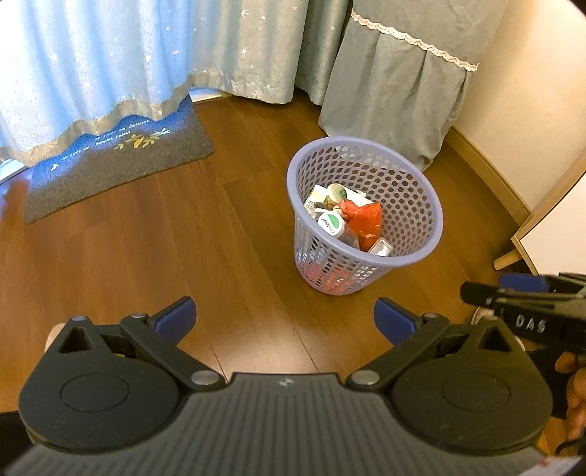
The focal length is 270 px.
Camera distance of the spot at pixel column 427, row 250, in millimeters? The depth is 314 millimeters.
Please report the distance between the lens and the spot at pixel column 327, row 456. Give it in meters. It's roughly 0.04 meters from the lens.
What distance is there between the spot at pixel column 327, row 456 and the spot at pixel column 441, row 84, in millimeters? Looks like 716 millimeters.
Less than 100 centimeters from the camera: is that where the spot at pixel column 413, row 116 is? Yes
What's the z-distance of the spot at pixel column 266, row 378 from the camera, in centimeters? Depth: 6 centimeters.
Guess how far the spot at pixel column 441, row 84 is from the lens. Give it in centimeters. The spot at pixel column 441, row 84 sits about 51 centimeters away.
